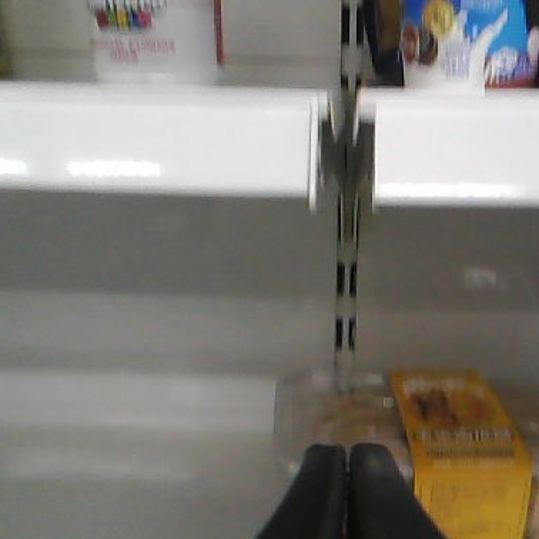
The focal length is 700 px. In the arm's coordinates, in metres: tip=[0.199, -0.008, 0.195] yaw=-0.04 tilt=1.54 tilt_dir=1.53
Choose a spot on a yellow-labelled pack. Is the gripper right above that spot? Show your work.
Yellow-labelled pack: at (464, 469)
Going straight down, the gripper lands: below the image
Error right in the image ≈ 0.077 m
Error up in the image ≈ 0.256 m
Image right, in the arm's axes = (cos(yaw), sin(yaw)) = (cos(-0.04), sin(-0.04)) = (0.999, -0.040)
Image up, in the arm's axes = (-sin(yaw), cos(yaw)) = (0.040, 0.999)
Move = error right · image right + error up · image up = 0.077 · (0.999, -0.040) + 0.256 · (0.040, 0.999) = (0.087, 0.253) m
Goal = tip + move = (0.199, -0.008) + (0.087, 0.253) = (0.286, 0.245) m
Length of the move = √(0.087² + 0.253²) = 0.268 m
Lined up (within 0.02 m)? 0.268 ≥ 0.02, so no
